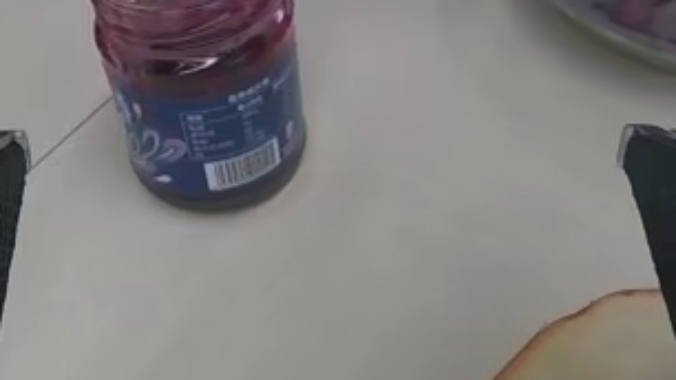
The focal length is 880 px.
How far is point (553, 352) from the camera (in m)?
0.209
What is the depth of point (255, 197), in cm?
26.7
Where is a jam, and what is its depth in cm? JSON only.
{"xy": [195, 9], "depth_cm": 22.1}
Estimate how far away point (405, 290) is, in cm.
24.3
